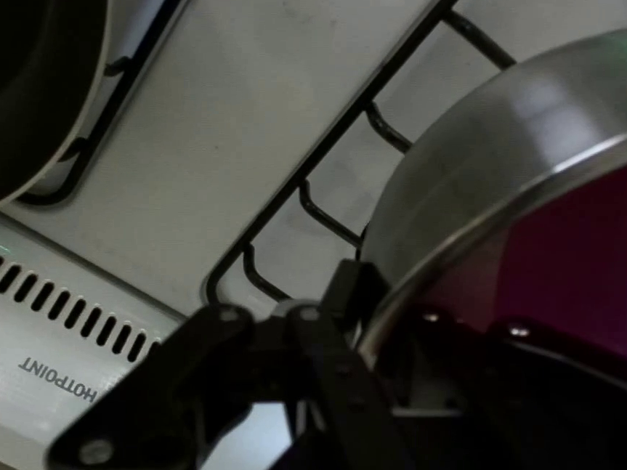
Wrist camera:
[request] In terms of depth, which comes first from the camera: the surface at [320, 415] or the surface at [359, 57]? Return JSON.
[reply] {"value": "surface at [320, 415]"}
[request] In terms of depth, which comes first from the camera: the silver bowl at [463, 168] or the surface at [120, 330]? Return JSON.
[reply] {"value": "silver bowl at [463, 168]"}
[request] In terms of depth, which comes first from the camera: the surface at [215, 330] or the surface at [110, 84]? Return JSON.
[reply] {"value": "surface at [215, 330]"}
